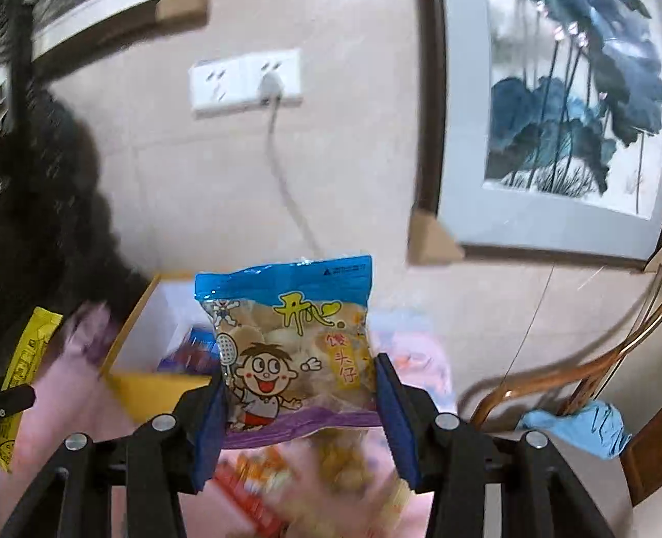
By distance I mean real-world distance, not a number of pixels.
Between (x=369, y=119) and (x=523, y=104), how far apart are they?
0.245 metres

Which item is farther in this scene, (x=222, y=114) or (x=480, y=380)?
(x=480, y=380)

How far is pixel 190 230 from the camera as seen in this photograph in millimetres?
530

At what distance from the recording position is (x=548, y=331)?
0.620 meters

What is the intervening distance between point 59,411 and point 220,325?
1.644 feet

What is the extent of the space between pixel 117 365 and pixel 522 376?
88.9cm

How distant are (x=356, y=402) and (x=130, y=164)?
566 millimetres

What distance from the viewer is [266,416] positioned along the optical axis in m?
0.097

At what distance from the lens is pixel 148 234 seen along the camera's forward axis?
1.759ft

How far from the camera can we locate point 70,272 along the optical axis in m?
0.487

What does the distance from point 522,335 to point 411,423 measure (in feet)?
2.314

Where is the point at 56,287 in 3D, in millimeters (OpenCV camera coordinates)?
(-552, 32, 463)

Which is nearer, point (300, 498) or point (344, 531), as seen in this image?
point (344, 531)

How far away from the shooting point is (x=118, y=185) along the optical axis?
48.4 cm

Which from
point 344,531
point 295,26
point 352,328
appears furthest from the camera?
point 295,26

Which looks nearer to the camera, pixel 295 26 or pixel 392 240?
pixel 295 26

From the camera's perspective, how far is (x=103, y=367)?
0.292 meters

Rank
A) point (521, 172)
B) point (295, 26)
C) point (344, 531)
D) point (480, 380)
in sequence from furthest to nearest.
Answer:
point (480, 380)
point (521, 172)
point (295, 26)
point (344, 531)

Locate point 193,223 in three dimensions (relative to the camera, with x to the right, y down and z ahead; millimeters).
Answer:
(-241, -83, 523)

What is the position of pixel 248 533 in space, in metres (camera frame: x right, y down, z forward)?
(-0.083, 0.283, 0.243)

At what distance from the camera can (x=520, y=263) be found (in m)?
0.536

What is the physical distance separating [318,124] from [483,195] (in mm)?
272

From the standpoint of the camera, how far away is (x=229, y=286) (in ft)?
0.361
